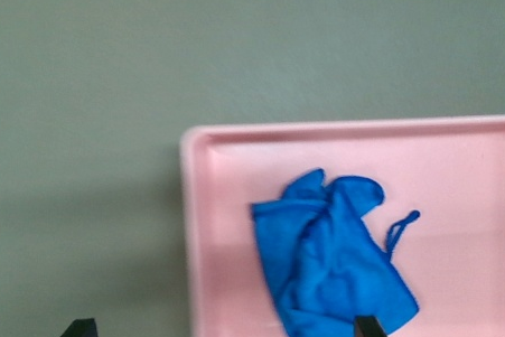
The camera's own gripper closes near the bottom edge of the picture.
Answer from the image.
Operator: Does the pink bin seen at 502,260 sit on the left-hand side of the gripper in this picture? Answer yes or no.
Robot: no
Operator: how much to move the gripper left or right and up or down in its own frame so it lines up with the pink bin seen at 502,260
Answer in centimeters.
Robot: right by 26 cm, then down by 6 cm
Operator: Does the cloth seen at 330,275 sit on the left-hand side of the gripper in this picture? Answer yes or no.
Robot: no
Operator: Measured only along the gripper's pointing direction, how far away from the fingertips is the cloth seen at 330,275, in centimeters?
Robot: 22 cm
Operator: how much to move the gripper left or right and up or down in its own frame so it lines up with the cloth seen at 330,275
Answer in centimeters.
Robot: right by 8 cm, then down by 7 cm
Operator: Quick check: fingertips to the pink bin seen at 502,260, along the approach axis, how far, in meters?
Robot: 0.25 m
